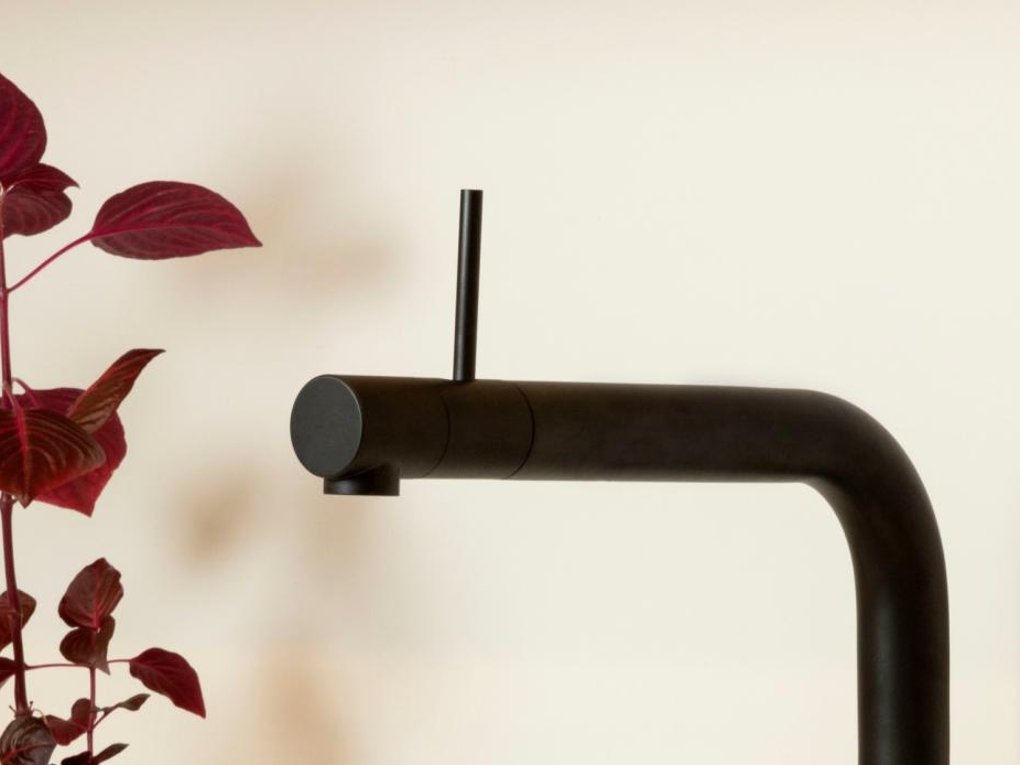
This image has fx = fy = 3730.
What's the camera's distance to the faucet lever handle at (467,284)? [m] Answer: 1.38
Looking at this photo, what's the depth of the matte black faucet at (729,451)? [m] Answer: 1.40
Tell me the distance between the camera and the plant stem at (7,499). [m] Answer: 1.59
